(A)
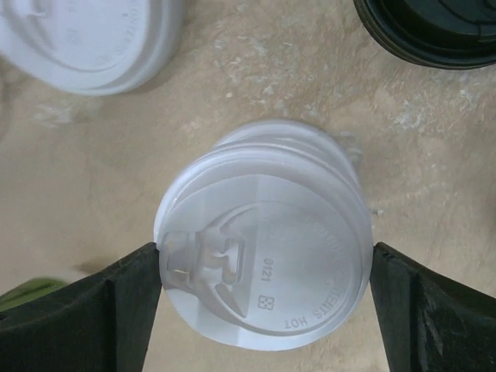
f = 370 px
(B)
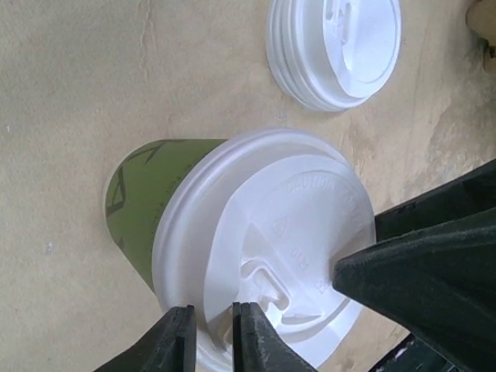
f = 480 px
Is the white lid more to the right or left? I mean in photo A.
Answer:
Left.
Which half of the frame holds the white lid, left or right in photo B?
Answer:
Right.
